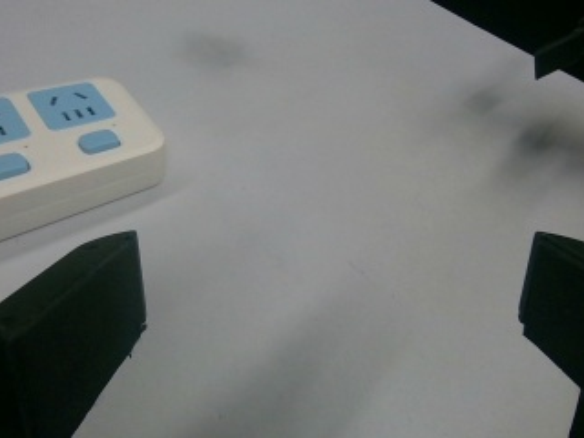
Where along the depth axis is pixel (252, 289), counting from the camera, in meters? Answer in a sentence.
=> From where the picture was taken, pixel (252, 289) is about 0.204 meters away.
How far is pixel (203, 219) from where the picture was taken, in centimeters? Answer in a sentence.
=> The depth of pixel (203, 219) is 22.4 centimeters.
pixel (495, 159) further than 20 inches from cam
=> No
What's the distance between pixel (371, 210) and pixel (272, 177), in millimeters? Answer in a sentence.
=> The distance separating pixel (371, 210) and pixel (272, 177) is roughly 69 millimeters.
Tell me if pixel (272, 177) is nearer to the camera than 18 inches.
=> Yes
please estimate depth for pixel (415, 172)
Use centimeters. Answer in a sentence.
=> The distance from the camera to pixel (415, 172) is 29.9 centimeters.
